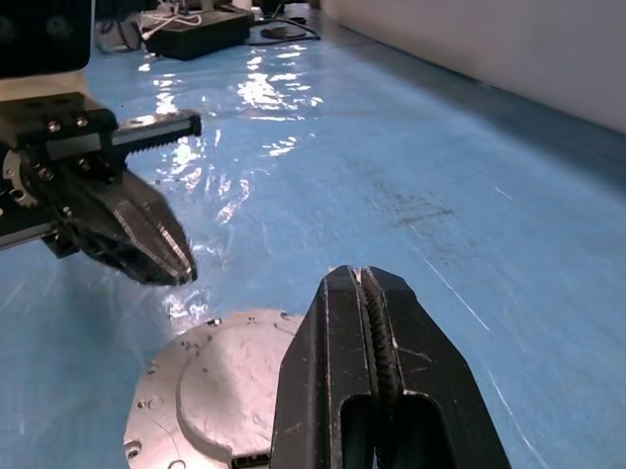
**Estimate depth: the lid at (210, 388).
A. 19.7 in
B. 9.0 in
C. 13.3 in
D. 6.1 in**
D.

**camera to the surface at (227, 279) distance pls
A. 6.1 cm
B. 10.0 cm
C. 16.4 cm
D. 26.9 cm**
D.

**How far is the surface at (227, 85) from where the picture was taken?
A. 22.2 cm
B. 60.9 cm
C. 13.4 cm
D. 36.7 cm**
B.

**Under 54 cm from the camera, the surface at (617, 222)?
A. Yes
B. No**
A.

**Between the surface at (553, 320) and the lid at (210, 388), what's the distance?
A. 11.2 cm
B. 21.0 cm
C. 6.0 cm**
B.

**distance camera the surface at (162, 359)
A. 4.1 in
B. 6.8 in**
B.

